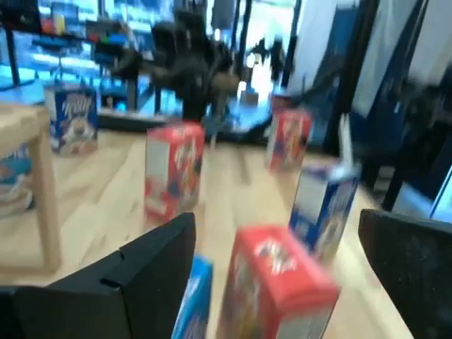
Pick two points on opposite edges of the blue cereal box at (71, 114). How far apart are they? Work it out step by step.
True span ≈ 13.0 cm
Endpoints: (69, 85), (74, 154)
Span in pixels = √((74 − 69)² + (154 − 85)²) = 69 px
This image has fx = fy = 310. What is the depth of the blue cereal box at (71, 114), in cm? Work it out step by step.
Distance from the camera = focal length × true span ÷ span in pixels = 310 × 13.0 ÷ 69 = 58.4 cm
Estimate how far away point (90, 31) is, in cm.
338.5
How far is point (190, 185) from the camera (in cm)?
45.3
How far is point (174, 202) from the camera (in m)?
0.43
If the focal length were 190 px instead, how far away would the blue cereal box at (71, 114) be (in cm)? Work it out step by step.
Distance from the camera = focal length × true span ÷ span in pixels = 190 × 13.0 ÷ 69 = 35.8 cm
